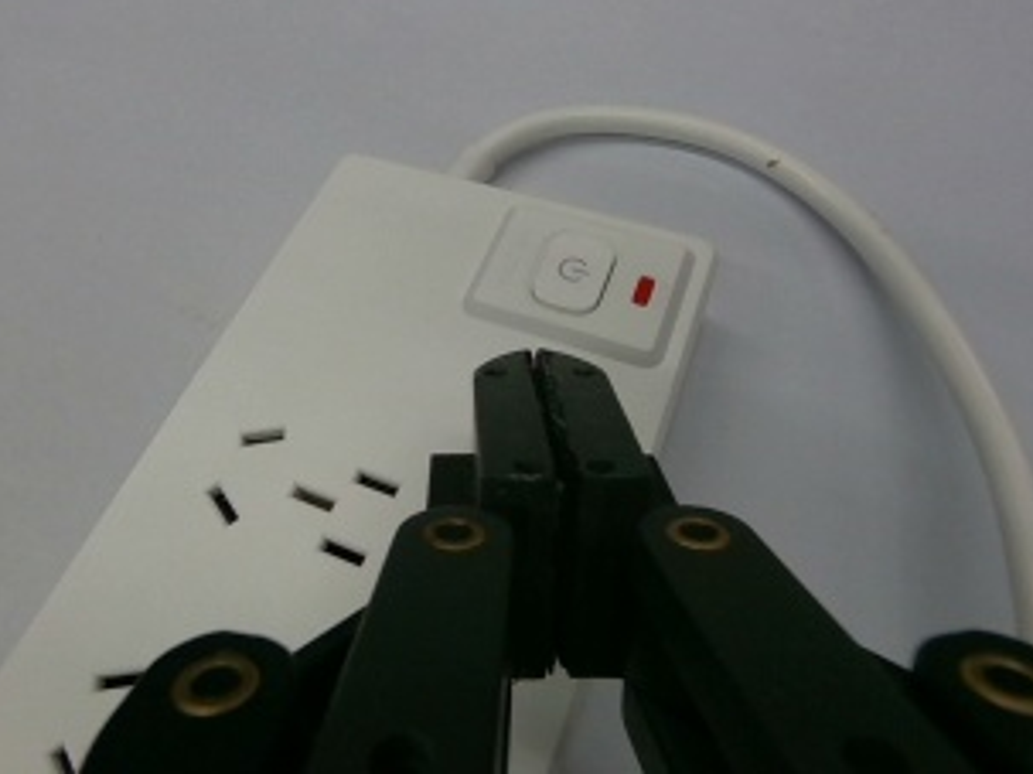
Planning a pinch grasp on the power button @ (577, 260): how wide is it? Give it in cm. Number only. 1.2
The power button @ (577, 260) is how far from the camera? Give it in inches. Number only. 5.7
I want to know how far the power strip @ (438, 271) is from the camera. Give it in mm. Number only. 148
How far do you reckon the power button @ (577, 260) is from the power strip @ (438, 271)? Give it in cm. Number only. 2.8
